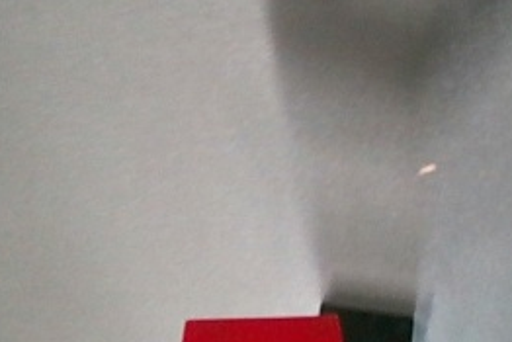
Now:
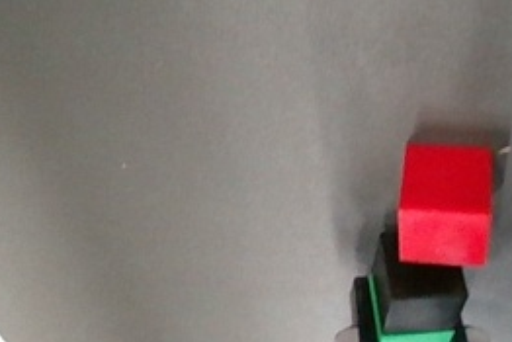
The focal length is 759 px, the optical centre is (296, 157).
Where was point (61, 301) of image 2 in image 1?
out of view
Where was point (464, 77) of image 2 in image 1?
[361, 58]
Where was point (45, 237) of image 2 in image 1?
out of view
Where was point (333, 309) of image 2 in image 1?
out of view
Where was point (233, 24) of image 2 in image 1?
out of view
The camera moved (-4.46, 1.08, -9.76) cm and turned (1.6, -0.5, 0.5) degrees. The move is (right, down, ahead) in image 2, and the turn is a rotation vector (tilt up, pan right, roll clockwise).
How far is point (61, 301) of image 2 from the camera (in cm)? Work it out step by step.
Same point in image 1: out of view, so can't triangulate
Depth ≈ 46.3 cm
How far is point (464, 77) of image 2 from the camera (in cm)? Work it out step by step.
Same point in image 1: (361, 58)
Lens distortion: small
With the camera's turn undone = (361, 58) rotated by (-1.6, 0.5, -0.5) degrees = (367, 79)
Parallax in x = 367 - 464 = -97 px
Pixels from centre = 367 - 296 = 71 px
Depth = (focal length · move right - pixels from centre · move ahead) / parallax = (759 · (-4.46) - 71 · (-9.76)) / (-97) = (-3385.14 - (-692.96)) / (-97) = -2692.18 / (-97) = 27.8 cm
